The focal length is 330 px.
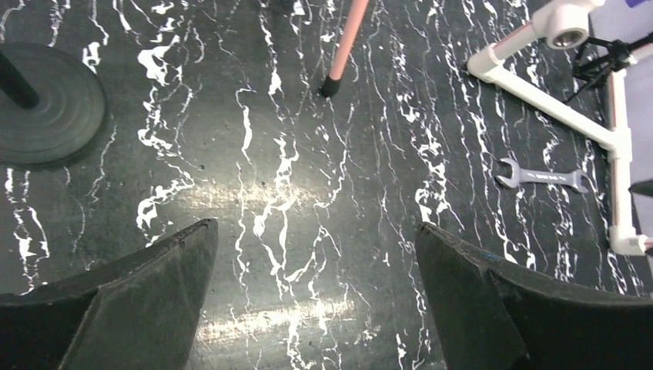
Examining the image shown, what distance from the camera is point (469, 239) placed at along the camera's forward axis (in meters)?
0.459

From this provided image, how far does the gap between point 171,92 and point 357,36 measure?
0.821 feet

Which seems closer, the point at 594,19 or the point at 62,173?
the point at 62,173

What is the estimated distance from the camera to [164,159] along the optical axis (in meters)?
0.320

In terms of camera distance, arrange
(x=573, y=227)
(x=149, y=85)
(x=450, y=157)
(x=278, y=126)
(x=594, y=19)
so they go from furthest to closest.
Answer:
(x=594, y=19), (x=573, y=227), (x=450, y=157), (x=278, y=126), (x=149, y=85)

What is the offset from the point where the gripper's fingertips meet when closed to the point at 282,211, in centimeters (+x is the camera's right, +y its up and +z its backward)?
(-3.8, -0.7, -20.9)

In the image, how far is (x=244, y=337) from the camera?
322 mm

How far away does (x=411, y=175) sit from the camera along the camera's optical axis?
437 millimetres

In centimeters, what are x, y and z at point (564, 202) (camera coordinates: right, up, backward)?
(41.5, -2.4, -56.1)

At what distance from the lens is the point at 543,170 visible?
552 mm

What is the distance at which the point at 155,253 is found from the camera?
101 mm

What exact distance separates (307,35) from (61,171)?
29.9cm

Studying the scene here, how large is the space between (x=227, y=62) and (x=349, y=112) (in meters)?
0.154

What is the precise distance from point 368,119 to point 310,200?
13.4cm

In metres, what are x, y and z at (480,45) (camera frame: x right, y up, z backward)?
(0.262, 0.235, -0.541)

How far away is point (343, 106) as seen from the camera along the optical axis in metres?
0.413

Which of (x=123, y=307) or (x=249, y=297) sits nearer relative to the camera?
(x=123, y=307)

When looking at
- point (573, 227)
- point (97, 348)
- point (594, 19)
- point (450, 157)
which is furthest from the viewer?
point (594, 19)

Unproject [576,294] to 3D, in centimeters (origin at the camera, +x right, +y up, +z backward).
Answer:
(5.4, -2.2, -6.9)

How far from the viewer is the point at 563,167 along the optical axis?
57.6cm

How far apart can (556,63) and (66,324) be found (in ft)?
2.596

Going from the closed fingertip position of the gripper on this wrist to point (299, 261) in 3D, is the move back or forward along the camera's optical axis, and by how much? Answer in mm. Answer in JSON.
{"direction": "forward", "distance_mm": 208}

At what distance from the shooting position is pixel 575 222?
1.853 feet

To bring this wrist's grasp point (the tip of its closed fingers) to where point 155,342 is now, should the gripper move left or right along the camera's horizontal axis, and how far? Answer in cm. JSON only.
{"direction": "left", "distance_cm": 4.5}

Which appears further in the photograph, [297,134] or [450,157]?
[450,157]

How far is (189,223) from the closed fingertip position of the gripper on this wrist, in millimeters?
211

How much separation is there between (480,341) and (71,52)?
1.261ft
